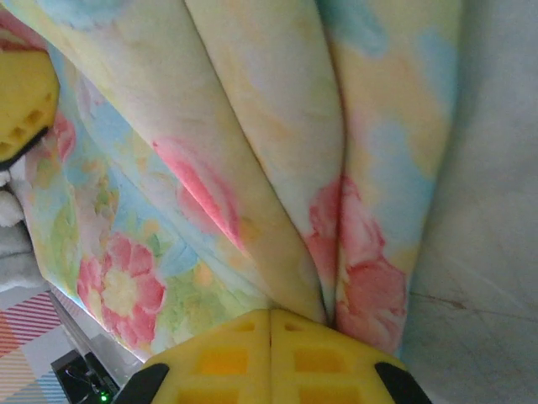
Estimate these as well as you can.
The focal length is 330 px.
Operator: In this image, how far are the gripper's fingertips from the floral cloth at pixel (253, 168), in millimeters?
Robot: 47 mm.
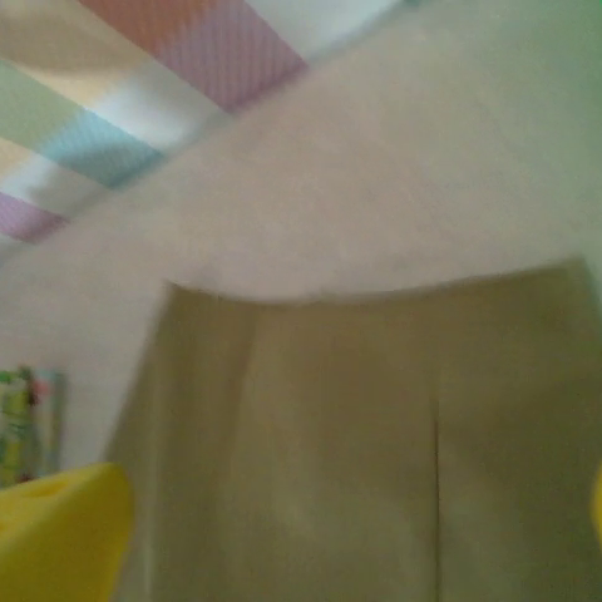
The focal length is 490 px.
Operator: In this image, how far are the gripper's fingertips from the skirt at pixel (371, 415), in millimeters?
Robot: 188 mm.
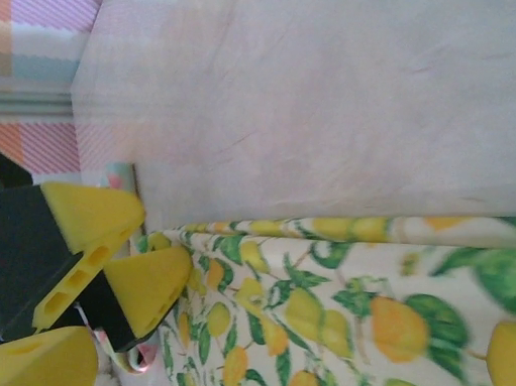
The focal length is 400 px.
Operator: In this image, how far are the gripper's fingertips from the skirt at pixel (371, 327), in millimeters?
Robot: 43 mm.
